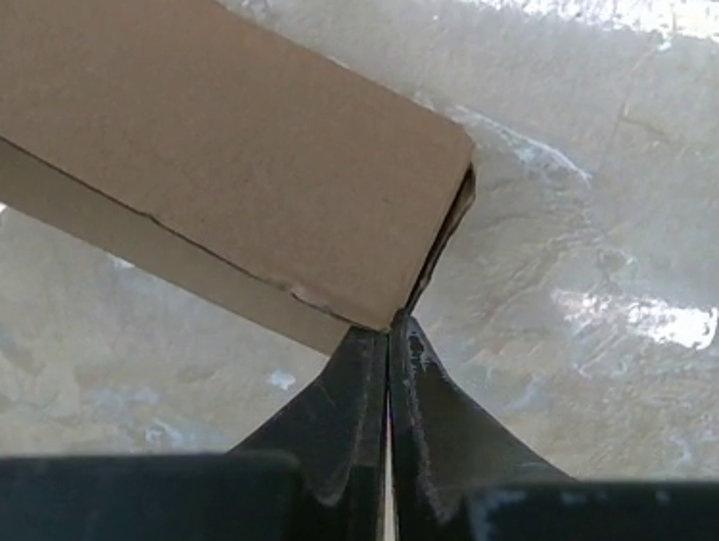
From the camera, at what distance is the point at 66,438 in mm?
285

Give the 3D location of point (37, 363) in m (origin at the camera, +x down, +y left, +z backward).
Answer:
(0.034, 0.117, -0.280)

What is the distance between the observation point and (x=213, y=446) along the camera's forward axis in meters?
0.279

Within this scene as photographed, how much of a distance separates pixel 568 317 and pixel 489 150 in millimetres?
62

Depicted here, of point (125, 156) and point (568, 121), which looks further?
point (568, 121)

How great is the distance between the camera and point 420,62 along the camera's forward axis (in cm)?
23.9

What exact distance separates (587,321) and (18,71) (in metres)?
0.184

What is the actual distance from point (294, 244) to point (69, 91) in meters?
0.057

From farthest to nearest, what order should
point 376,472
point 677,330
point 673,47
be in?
point 677,330 > point 673,47 > point 376,472

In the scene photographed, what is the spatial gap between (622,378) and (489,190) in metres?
0.079

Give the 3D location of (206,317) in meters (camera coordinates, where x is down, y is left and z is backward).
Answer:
(0.016, 0.053, -0.267)

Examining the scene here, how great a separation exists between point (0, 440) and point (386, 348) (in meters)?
0.221

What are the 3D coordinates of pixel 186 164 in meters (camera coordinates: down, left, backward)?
(-0.022, 0.035, -0.155)

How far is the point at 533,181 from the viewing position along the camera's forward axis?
24.3 cm

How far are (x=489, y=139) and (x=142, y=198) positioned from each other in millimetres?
127

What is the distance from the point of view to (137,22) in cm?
16.3

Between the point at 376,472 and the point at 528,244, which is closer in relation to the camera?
the point at 376,472

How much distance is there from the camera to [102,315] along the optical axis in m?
0.272

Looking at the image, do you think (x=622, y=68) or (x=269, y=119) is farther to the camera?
(x=622, y=68)

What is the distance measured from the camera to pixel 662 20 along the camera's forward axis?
22.7 cm

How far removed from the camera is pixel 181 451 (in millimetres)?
286

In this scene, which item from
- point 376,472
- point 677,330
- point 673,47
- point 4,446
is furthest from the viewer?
point 4,446

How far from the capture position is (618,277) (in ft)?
0.810
